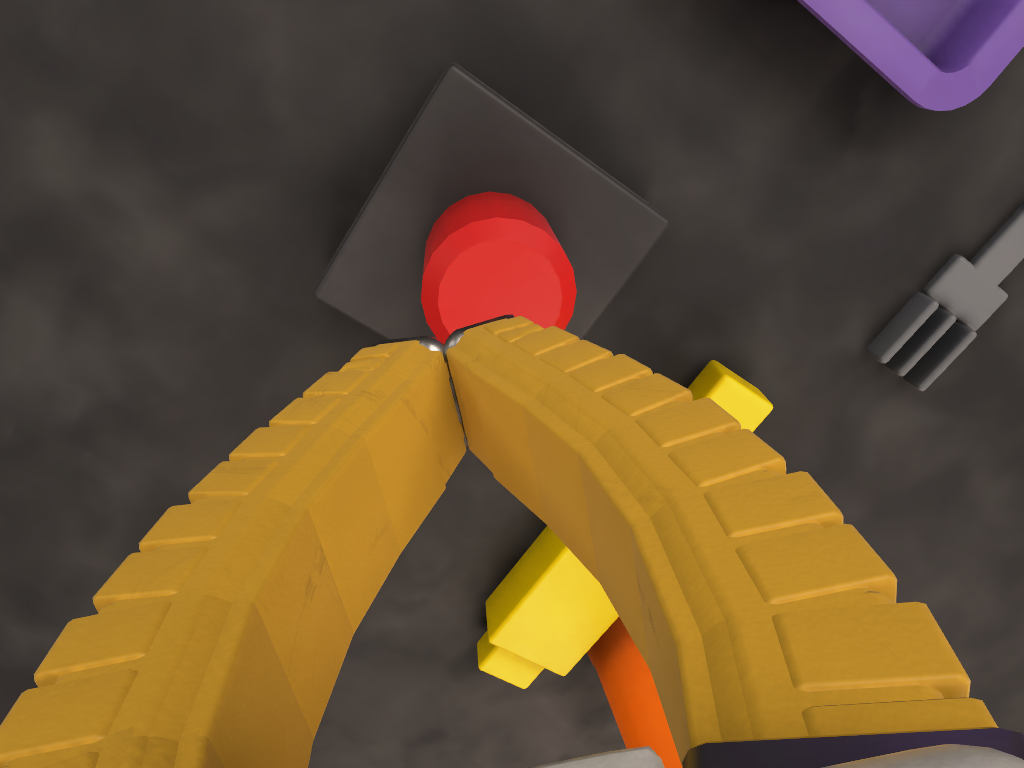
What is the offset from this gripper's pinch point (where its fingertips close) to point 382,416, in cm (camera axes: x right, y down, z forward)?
(-1.1, 0.5, -3.5)

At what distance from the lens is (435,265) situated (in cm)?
21.2

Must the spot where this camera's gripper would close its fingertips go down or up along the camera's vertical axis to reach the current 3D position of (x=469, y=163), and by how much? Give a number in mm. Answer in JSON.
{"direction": "up", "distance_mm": 73}

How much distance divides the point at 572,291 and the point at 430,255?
0.043m

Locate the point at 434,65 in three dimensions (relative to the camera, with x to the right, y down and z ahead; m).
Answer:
(-0.027, -0.112, 0.260)

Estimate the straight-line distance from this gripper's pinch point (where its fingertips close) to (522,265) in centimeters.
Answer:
5.7

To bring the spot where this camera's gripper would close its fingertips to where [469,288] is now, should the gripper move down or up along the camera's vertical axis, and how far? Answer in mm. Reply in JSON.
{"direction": "up", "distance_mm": 28}

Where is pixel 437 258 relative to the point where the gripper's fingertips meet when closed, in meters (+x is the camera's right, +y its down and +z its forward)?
(-0.009, -0.037, 0.043)

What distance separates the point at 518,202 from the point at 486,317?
45mm

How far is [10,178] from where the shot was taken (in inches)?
10.41

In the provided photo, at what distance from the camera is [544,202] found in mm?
248

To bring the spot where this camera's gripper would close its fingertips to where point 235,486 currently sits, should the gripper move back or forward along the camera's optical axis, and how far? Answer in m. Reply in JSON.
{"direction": "back", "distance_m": 0.055}

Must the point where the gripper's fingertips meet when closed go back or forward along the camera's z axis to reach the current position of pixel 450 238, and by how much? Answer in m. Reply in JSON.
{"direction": "forward", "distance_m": 0.042}

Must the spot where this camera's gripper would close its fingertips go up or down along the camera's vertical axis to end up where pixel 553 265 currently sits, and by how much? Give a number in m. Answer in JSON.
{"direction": "up", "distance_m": 0.035}

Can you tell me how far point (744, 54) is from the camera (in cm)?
26.7

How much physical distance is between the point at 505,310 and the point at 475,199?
4.5 cm

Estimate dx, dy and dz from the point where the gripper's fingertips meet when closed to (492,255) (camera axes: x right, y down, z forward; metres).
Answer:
(0.007, -0.037, 0.041)

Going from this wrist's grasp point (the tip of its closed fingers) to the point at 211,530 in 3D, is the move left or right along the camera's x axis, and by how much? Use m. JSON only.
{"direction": "left", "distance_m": 0.029}

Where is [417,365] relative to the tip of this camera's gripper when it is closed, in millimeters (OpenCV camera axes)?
(-7, -5, -18)

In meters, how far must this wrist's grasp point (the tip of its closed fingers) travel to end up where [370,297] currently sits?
0.101
